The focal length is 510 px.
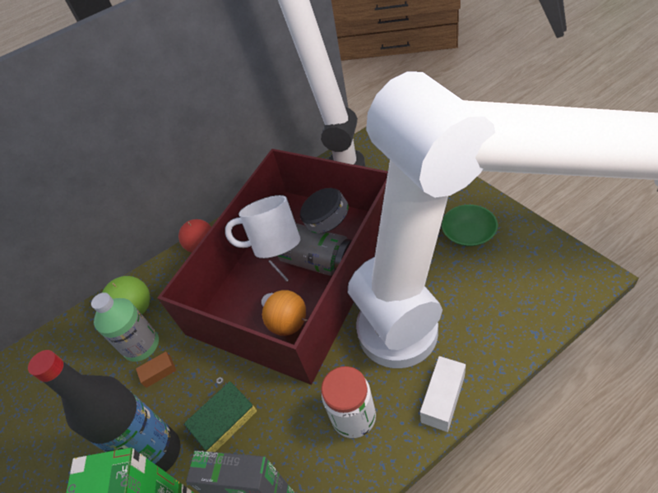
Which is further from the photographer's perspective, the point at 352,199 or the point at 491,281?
the point at 352,199

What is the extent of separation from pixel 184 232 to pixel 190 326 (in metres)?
0.217

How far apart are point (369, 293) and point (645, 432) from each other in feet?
3.212

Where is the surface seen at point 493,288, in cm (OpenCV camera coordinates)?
(28.2, 7.2, 87.4)

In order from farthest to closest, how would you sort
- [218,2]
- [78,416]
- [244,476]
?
[218,2], [78,416], [244,476]

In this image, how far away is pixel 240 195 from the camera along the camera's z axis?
95.9cm

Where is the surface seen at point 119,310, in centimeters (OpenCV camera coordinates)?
(-33.9, 10.3, 82.8)

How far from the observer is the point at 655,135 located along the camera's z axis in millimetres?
562

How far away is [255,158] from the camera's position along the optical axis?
1.276 meters

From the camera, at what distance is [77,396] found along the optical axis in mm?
601

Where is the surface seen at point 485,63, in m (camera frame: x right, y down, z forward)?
(0.728, -0.851, 2.377)

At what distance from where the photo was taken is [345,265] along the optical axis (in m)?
0.821

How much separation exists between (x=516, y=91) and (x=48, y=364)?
214.7 cm

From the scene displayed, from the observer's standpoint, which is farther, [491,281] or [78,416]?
[491,281]

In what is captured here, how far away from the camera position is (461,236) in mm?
952

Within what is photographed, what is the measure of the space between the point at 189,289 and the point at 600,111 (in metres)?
0.672

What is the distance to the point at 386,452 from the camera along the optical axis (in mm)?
732

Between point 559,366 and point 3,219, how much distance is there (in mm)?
1390

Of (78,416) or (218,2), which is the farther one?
(218,2)

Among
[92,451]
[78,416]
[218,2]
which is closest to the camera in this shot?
[78,416]

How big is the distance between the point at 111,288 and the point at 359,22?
1.965 meters

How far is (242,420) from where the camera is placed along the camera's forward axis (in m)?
0.783

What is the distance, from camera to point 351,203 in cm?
103.8
